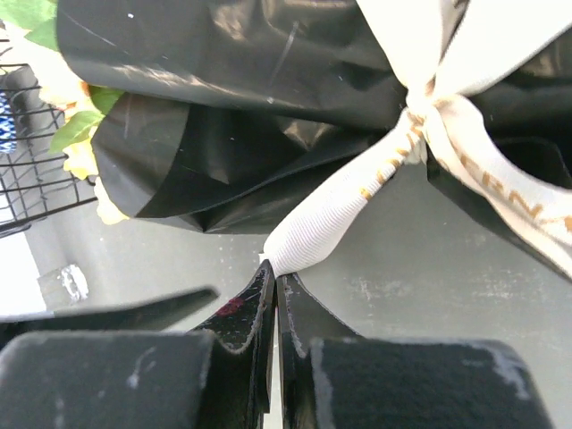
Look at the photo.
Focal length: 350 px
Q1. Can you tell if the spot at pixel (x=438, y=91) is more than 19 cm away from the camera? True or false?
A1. False.

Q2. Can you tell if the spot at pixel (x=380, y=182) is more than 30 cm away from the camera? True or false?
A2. False.

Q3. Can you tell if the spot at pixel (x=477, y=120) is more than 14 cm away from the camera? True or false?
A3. False.

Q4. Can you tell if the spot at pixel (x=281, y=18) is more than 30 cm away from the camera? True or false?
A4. False.

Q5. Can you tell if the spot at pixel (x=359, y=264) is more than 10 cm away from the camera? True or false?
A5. True.

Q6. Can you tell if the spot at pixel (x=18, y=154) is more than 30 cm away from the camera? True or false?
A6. True.

